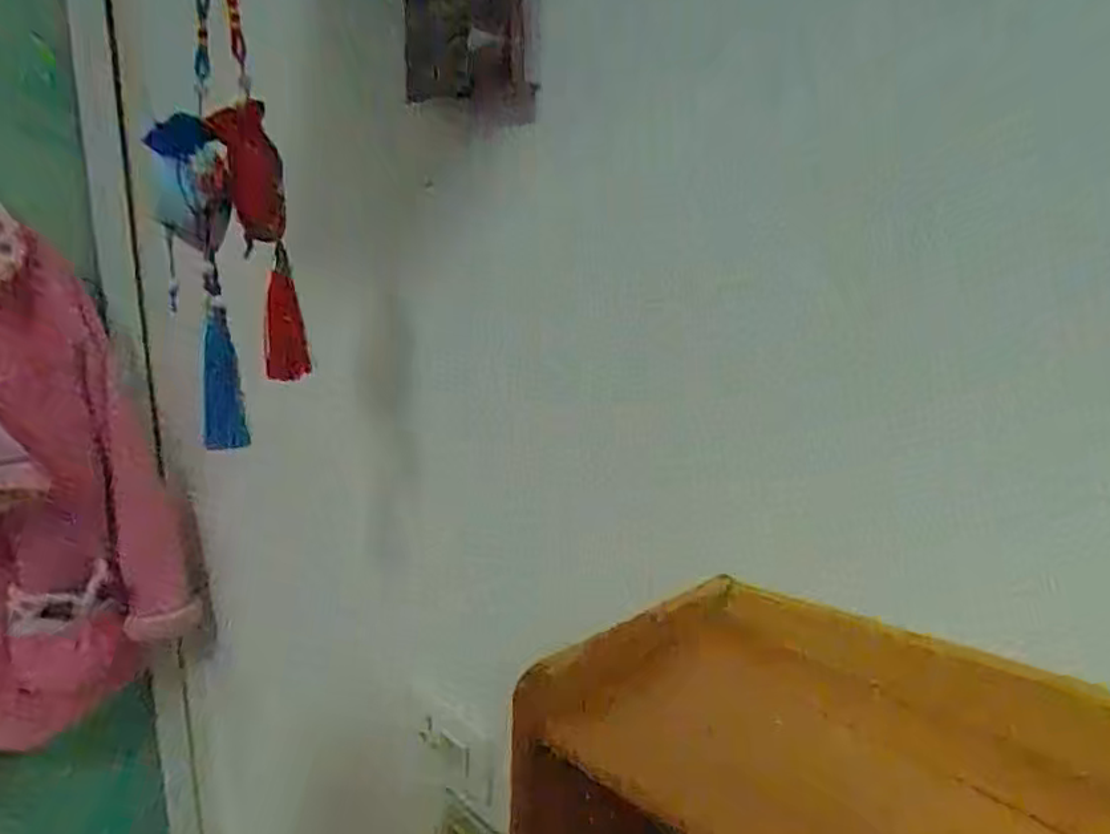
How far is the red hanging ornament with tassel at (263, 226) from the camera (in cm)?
48.7
